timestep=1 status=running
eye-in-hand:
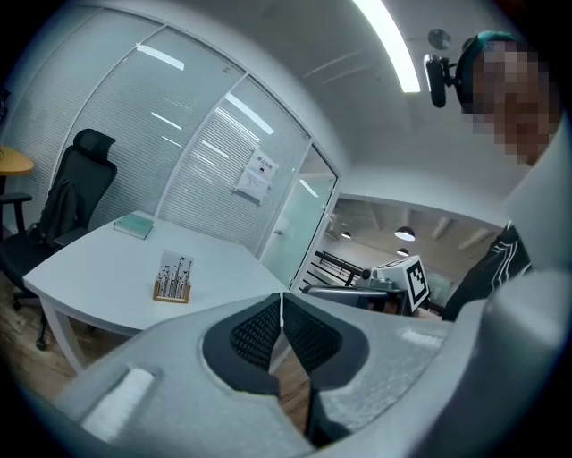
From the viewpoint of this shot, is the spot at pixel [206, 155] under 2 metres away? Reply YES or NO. YES
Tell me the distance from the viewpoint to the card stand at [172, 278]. The card stand at [172, 278] is at a depth of 0.31 metres.
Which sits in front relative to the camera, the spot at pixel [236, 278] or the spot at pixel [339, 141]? When the spot at pixel [236, 278] and the spot at pixel [339, 141] are compared by distance to the camera, the closer is the spot at pixel [236, 278].
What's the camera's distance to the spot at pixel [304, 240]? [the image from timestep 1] From where the picture was taken, the spot at pixel [304, 240] is about 2.21 metres away.
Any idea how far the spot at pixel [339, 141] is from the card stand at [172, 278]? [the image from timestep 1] A string stretched from the spot at pixel [339, 141] to the card stand at [172, 278] would measure 2.80 metres.
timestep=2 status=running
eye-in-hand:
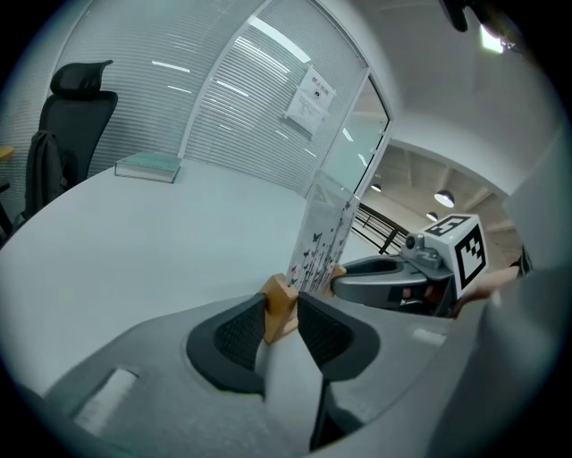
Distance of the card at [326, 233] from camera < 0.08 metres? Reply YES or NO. NO
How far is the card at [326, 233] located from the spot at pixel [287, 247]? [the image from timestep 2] In the real scene, the card at [326, 233] and the spot at pixel [287, 247] are separated by 0.18 metres, point to point.
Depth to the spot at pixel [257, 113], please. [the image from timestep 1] The distance between the lens and the spot at pixel [257, 113] is 1.17 metres.
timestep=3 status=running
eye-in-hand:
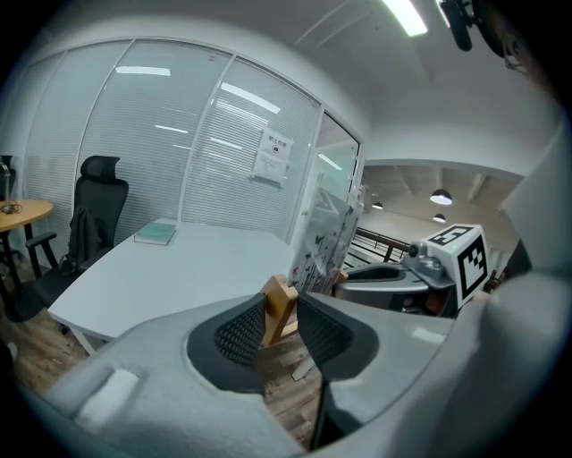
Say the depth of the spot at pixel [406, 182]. From where the picture was taken, the spot at pixel [406, 182] is about 3.55 metres away.
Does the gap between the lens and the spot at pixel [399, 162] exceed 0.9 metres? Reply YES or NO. YES
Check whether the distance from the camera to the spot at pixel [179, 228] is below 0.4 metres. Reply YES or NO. NO
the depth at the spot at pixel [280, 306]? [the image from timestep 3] The spot at pixel [280, 306] is at a depth of 0.10 metres.
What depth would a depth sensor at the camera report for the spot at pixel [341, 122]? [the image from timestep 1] The depth of the spot at pixel [341, 122] is 2.06 metres.
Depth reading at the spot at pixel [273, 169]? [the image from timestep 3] Seen from the camera, the spot at pixel [273, 169] lies at a depth of 1.26 metres.
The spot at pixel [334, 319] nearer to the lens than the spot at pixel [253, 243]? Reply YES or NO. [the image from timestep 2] YES
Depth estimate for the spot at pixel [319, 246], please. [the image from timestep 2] Looking through the camera, the spot at pixel [319, 246] is about 0.12 metres away.
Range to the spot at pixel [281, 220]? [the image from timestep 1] The spot at pixel [281, 220] is at a depth of 1.82 metres.
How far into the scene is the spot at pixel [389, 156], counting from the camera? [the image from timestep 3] The picture puts the spot at pixel [389, 156] at a depth of 1.56 metres.
